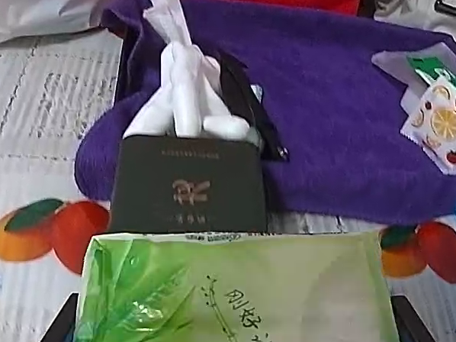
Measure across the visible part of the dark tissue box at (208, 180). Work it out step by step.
Actual size ≈ 7.7 cm
Opposite edges: (114, 180), (264, 180)
Size in pixels = 264 - 114 = 150 px
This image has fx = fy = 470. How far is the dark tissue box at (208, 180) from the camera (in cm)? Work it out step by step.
Depth = focal length · actual size / size in pixels = 470 · 7.7 / 150 = 24.1 cm
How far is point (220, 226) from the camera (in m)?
0.221
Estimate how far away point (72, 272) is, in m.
0.257
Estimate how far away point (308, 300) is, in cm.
9.9
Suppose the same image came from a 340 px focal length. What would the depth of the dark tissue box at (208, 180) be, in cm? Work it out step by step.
Depth = focal length · actual size / size in pixels = 340 · 7.7 / 150 = 17.5 cm
